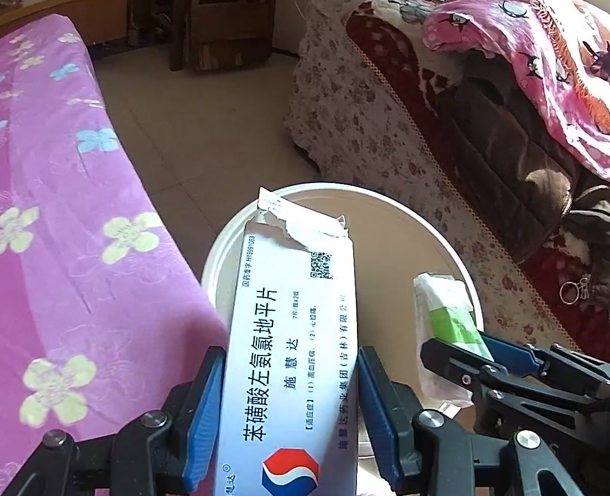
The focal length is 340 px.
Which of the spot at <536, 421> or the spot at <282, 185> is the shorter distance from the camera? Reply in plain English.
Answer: The spot at <536, 421> and the spot at <282, 185> differ in depth, and the closer of them is the spot at <536, 421>.
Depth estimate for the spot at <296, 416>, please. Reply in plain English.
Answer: In camera coordinates, the spot at <296, 416> has a depth of 0.098 m.
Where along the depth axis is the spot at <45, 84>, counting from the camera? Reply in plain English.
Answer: In this image, the depth of the spot at <45, 84> is roughly 0.247 m.
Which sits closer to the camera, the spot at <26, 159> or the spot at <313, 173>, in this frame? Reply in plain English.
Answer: When the spot at <26, 159> and the spot at <313, 173> are compared by distance to the camera, the closer is the spot at <26, 159>.
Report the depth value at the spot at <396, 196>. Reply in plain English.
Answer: From the viewpoint of this photo, the spot at <396, 196> is 0.677 m away.
